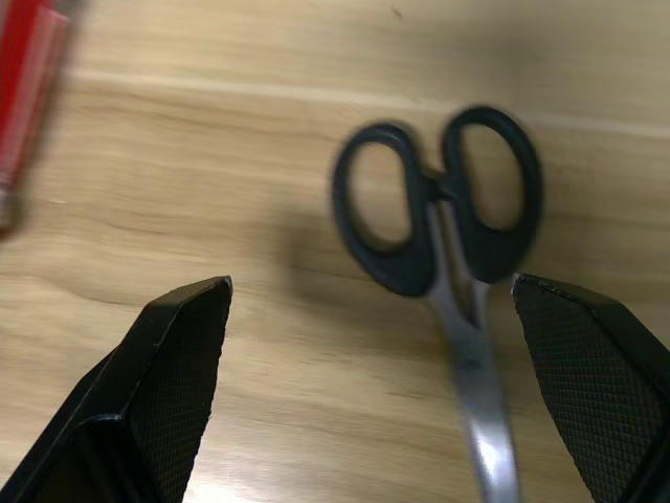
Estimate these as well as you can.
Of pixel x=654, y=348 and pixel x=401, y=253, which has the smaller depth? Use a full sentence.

In this photo, of pixel x=654, y=348 and pixel x=401, y=253, the one closer to the camera is pixel x=654, y=348.

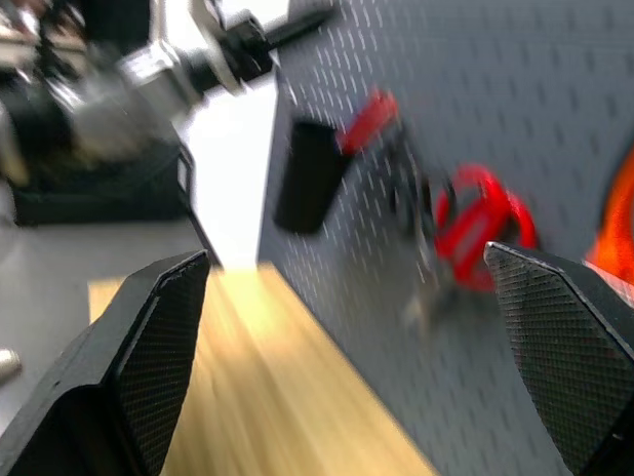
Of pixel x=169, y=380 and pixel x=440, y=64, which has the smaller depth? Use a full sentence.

In this photo, of pixel x=169, y=380 and pixel x=440, y=64, the one closer to the camera is pixel x=169, y=380.

